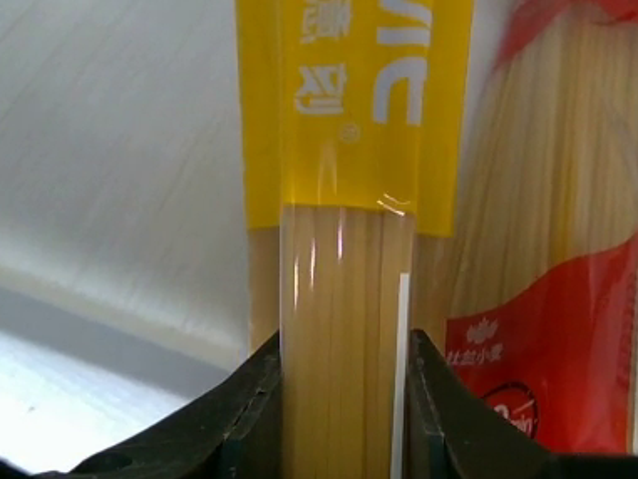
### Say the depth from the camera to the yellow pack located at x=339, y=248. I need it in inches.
4.5 inches.

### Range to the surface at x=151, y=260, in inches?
Around 7.4 inches.

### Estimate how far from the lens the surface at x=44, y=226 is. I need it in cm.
I'd estimate 18.5 centimetres.

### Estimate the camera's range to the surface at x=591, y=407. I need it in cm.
Close to 14.1 centimetres.

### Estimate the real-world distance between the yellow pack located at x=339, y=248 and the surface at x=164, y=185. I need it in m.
About 0.099 metres apart.

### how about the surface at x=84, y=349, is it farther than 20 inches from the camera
no

